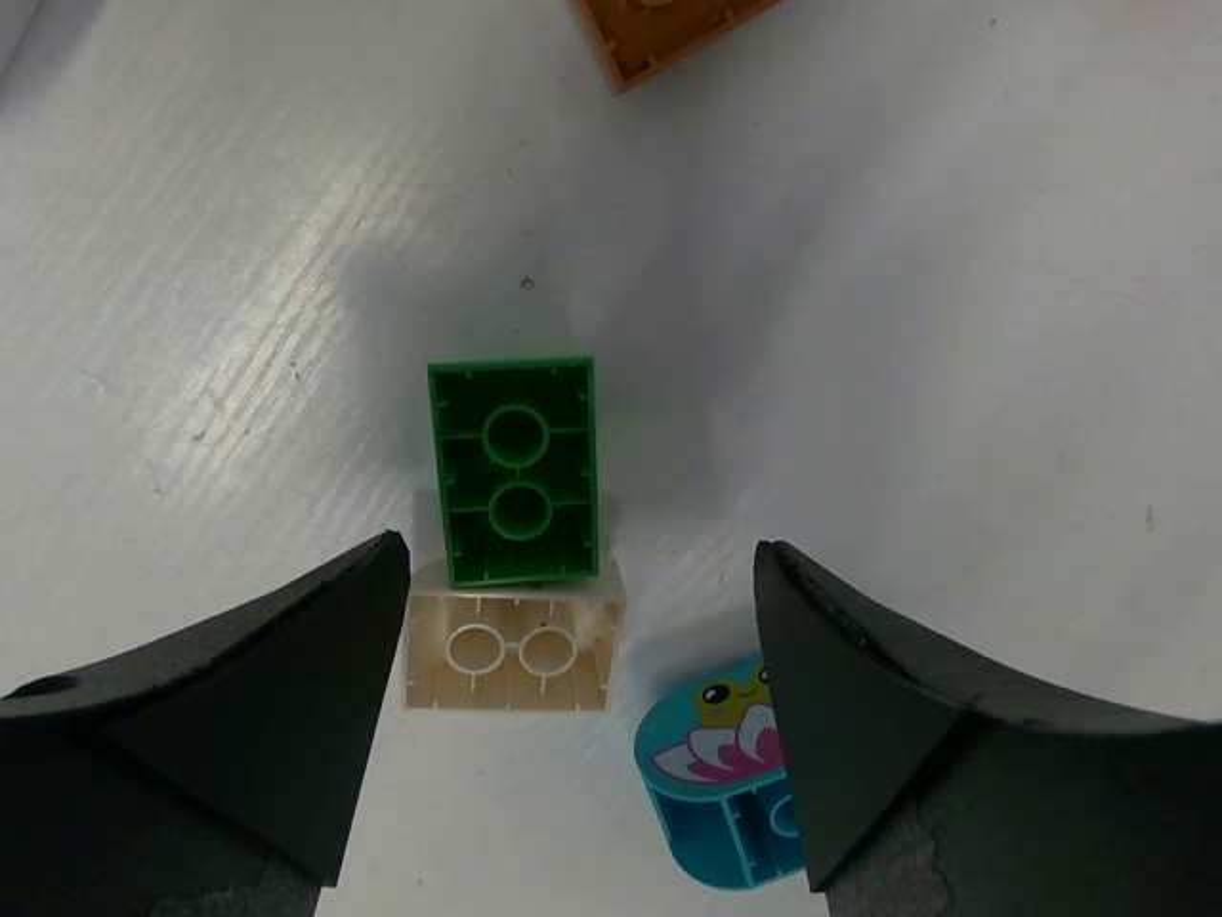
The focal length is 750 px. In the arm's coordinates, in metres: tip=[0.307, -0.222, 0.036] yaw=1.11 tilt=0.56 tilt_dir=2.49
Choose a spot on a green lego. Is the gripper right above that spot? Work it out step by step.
Green lego: pixel (510, 421)
Spot straight below the gripper: (575, 531)
Error right in the picture ≈ -0.013 m
Error up in the picture ≈ 0.025 m
Picture right, in the arm's axes = (cos(yaw), sin(yaw)) = (cos(1.11), sin(1.11)) = (0.445, 0.896)
Picture up, in the arm's axes = (-sin(yaw), cos(yaw)) = (-0.896, 0.445)
Move = error right * picture right + error up * picture up = -0.013 * (0.445, 0.896) + 0.025 * (-0.896, 0.445) = (-0.028, -0.001) m
New position = tip + move = (0.307, -0.222) + (-0.028, -0.001) = (0.279, -0.223) m
Distance to move = sqrt((-0.028)^2 + (-0.001)^2) = 0.028 m
Lined up (within 0.02 m)? 0.028 >= 0.02, so no
